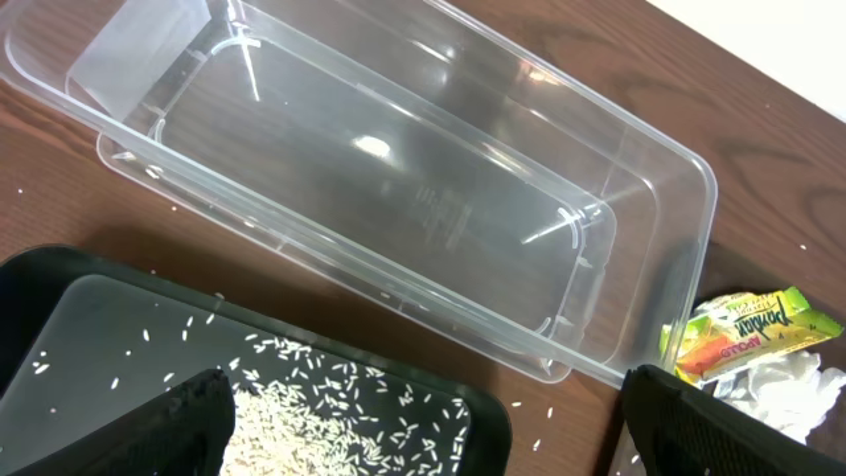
In this photo, the way the black tray at (40, 273) must go, left or right, to reach the small yellow-green snack wrapper at (747, 328) is right.
the depth move for the small yellow-green snack wrapper at (747, 328) to reach the black tray at (40, 273), relative to the camera, is closer
